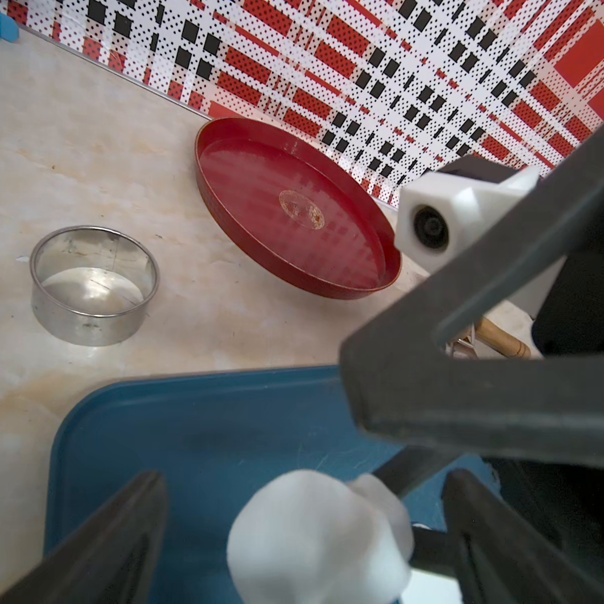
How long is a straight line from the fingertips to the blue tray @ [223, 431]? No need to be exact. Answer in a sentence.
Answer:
From the end effector fingertips to the blue tray it is 14 cm.
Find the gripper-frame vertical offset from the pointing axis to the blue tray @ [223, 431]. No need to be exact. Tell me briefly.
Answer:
Move 8 cm down.
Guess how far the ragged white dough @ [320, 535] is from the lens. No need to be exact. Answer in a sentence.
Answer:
The camera depth at the ragged white dough @ [320, 535] is 9 cm.
